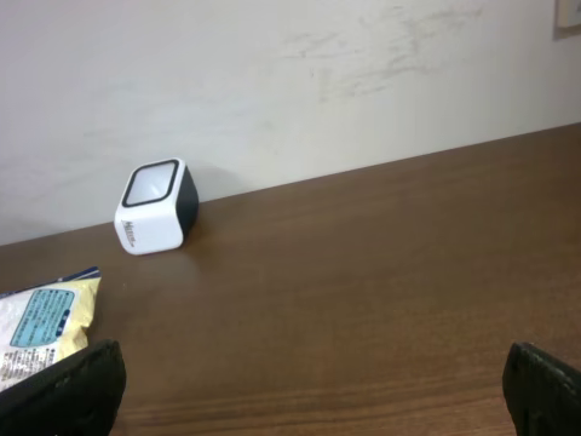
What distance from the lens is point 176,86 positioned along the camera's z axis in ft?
1.89

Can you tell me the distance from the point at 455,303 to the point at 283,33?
413mm

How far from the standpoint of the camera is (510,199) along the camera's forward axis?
0.44 metres

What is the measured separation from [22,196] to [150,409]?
529mm

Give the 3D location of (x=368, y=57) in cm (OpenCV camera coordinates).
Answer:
(11.0, -22.5, 54.3)

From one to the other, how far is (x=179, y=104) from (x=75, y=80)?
15.0 centimetres

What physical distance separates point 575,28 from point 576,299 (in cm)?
41.9

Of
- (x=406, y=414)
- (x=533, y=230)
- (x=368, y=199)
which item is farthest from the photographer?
(x=368, y=199)

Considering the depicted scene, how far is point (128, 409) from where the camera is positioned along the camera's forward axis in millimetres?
322

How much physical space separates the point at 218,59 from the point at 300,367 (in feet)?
1.42

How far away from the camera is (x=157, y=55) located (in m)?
0.56

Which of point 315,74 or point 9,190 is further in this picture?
point 9,190

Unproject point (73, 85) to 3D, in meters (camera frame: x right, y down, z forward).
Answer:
(-0.315, -0.193, 0.584)

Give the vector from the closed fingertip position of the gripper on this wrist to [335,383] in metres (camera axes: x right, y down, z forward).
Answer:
(0.029, 0.089, 0.197)

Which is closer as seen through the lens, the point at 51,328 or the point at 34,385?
the point at 34,385

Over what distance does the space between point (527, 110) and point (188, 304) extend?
21.54 inches

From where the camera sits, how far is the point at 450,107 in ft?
1.87

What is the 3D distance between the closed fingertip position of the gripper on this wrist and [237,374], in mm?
253

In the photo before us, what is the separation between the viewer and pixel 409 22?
0.52 metres

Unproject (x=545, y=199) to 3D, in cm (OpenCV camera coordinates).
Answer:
(28.7, -2.1, 42.4)

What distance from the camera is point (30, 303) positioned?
0.37 m

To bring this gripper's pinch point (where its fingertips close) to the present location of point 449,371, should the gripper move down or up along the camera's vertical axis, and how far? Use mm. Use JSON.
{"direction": "down", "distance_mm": 75}

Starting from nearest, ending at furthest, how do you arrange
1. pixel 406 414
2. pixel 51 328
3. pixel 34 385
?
pixel 34 385, pixel 406 414, pixel 51 328

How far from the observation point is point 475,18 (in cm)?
51.1

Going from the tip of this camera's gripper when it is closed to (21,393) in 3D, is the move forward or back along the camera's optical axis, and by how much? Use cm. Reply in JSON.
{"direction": "back", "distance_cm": 2.6}

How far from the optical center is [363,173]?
0.60 meters
